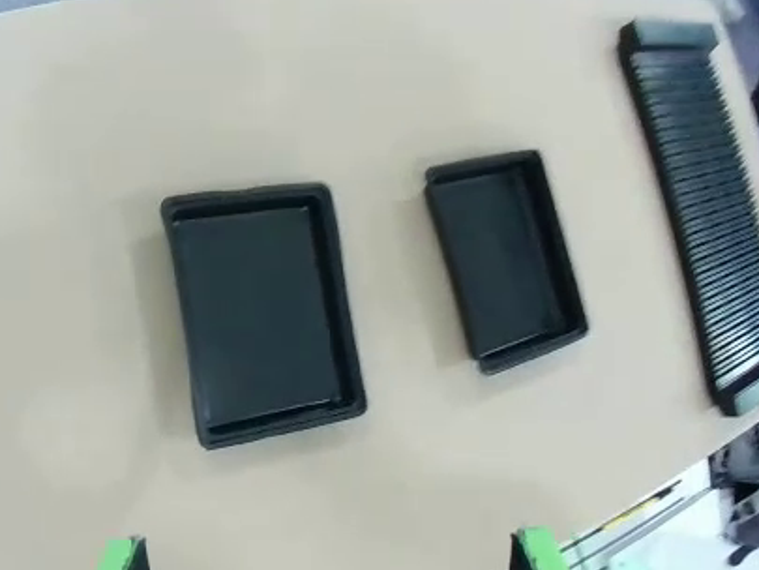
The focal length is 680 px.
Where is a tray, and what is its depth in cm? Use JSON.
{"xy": [257, 255], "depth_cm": 54.0}
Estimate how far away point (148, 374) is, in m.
0.51
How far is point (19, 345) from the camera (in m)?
0.47
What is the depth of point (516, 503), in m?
0.63
